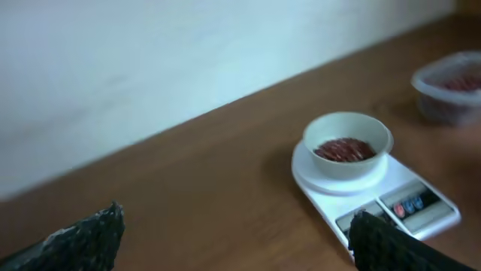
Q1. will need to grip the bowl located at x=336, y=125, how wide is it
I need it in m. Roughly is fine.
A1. 0.12 metres

